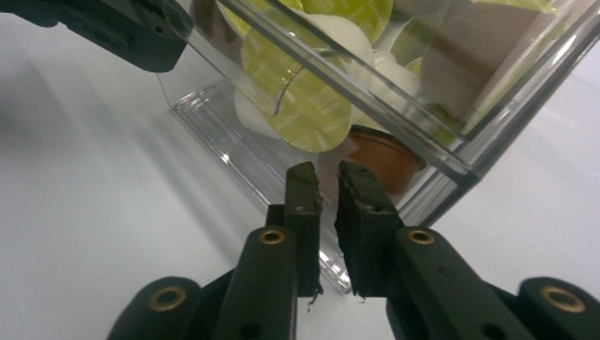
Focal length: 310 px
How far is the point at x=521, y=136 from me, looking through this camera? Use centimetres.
About 20.8 cm.
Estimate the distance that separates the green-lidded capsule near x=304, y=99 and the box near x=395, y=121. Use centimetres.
About 5.1 cm.
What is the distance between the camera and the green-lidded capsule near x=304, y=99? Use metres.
About 0.096 m.
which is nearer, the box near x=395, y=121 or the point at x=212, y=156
The box near x=395, y=121.
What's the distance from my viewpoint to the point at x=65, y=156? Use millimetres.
About 175 mm.
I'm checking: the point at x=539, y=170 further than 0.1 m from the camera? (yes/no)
Yes.
